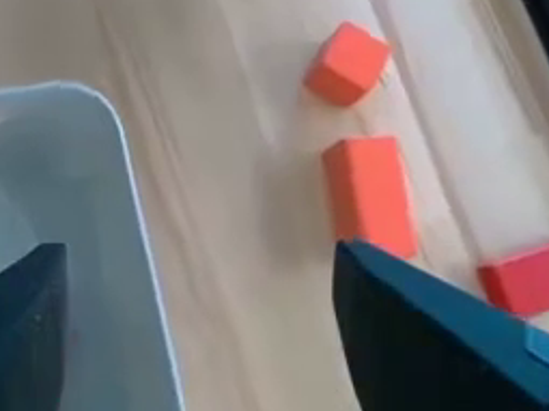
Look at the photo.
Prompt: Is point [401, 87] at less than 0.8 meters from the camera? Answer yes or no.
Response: yes

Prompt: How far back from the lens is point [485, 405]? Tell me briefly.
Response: Point [485, 405] sits about 0.073 meters away.

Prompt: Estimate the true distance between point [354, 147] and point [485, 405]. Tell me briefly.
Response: About 0.289 meters apart.

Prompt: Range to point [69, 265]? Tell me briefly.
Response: 0.328 meters from the camera.

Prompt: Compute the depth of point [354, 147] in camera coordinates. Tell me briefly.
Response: 0.357 meters or so.

